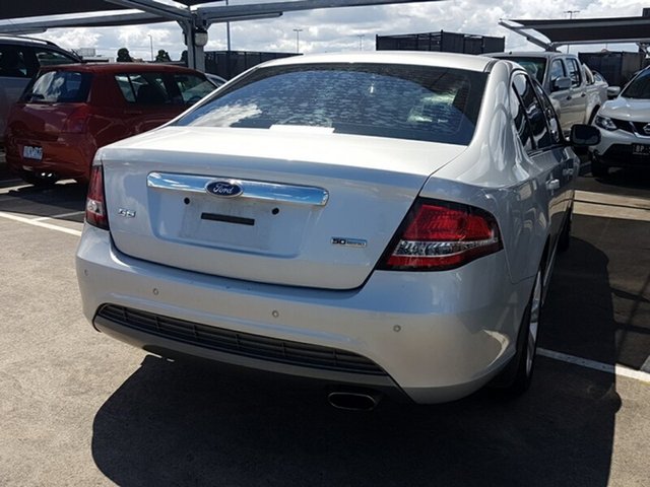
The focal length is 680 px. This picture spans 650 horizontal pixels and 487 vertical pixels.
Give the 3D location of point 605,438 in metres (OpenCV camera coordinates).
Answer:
(1.19, 0.83, 2.88)

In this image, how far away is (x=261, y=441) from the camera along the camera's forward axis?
9.23 ft

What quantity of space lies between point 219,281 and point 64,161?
590cm

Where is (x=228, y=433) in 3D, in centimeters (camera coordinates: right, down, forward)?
(-41, 81, 288)

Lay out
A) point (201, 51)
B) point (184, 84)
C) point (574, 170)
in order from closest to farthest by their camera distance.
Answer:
point (574, 170) < point (184, 84) < point (201, 51)

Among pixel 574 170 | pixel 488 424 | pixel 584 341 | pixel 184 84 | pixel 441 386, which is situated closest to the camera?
pixel 441 386

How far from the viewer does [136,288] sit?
2617 millimetres

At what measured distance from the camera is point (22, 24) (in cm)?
3284

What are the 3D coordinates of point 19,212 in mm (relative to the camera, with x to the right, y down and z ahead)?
(-3298, -335, 7340)

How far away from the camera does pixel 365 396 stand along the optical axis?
7.84ft

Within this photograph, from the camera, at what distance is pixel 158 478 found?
2559mm

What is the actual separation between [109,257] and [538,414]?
6.57 feet

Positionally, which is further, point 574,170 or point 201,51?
point 201,51

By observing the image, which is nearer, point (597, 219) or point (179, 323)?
point (179, 323)

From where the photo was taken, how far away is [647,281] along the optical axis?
5.08 meters

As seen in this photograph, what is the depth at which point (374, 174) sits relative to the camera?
231 cm

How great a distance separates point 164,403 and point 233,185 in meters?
1.24

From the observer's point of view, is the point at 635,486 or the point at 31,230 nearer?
the point at 635,486

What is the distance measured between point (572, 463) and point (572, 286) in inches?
96.6

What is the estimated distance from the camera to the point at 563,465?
2.68 metres

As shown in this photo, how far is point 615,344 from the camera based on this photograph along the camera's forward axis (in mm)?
3916

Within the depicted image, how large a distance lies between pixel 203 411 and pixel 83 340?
1109mm

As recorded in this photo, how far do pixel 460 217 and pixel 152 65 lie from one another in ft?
24.1
